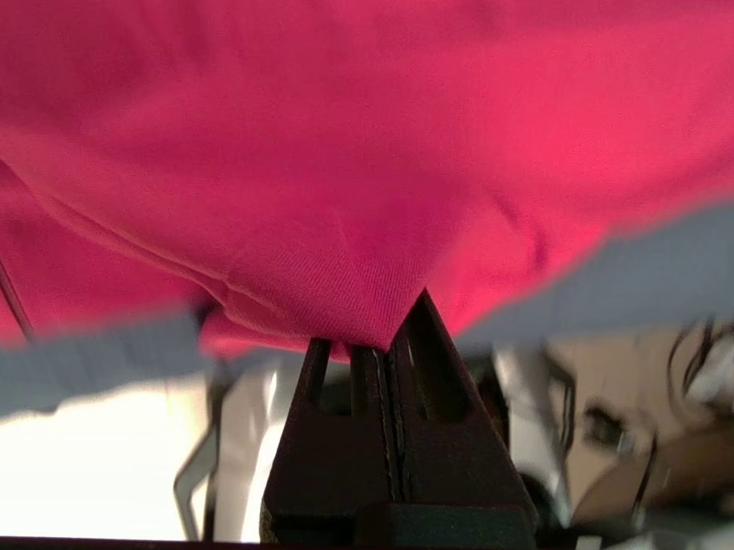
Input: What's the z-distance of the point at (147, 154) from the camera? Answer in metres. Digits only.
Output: 0.159
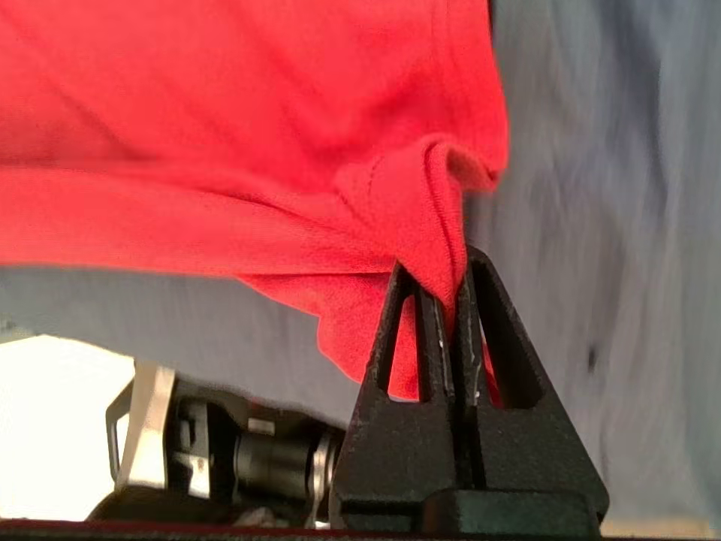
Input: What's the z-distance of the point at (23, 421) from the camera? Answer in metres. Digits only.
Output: 1.268
